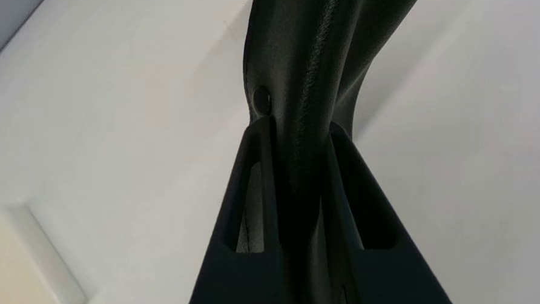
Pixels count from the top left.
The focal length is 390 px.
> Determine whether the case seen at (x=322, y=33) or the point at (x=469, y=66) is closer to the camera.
That's the case seen at (x=322, y=33).
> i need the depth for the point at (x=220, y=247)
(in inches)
Maybe 3.0 in.
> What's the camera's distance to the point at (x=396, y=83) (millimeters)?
263 mm.
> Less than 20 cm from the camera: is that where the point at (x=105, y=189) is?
no
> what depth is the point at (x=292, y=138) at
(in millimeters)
Around 95 mm.
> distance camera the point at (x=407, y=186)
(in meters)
It's about 0.256 m away.
